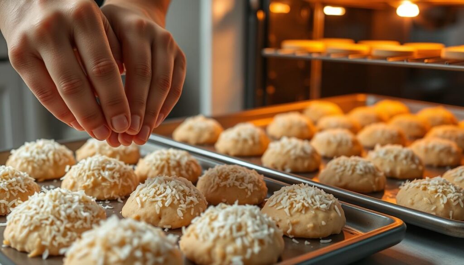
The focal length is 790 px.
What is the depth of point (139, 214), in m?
0.526
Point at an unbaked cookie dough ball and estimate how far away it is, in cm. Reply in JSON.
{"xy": [51, 221], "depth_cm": 48.2}
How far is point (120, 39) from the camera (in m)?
0.528
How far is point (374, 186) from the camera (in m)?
0.619
